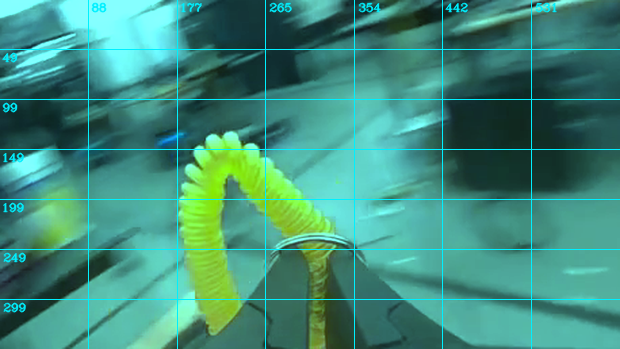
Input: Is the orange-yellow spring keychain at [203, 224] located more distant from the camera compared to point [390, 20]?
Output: no
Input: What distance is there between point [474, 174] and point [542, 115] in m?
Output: about 0.45 m
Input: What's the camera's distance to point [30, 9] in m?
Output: about 4.44 m
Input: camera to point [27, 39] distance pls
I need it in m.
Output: about 4.48 m
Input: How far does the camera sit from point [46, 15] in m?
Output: about 4.57 m
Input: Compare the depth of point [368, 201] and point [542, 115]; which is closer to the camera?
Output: point [542, 115]
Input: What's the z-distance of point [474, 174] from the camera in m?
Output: about 2.47 m
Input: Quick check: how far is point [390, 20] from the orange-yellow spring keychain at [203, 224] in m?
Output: about 3.08 m
